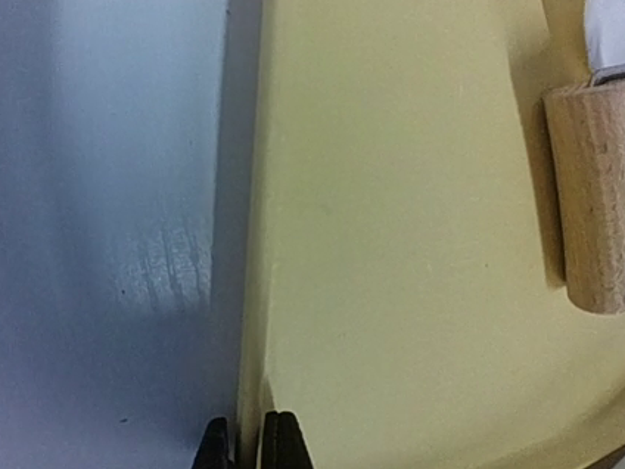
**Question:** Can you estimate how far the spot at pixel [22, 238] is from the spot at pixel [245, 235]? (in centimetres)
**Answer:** Roughly 4.2 cm.

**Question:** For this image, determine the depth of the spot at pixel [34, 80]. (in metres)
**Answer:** 0.077 m.

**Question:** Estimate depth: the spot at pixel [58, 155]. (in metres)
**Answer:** Roughly 0.080 m.

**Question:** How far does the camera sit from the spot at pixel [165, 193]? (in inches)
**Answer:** Depth: 3.5 in.

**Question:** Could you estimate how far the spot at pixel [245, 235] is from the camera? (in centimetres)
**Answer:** I'd say 9.7 cm.

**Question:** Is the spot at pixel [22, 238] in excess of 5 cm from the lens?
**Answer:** Yes

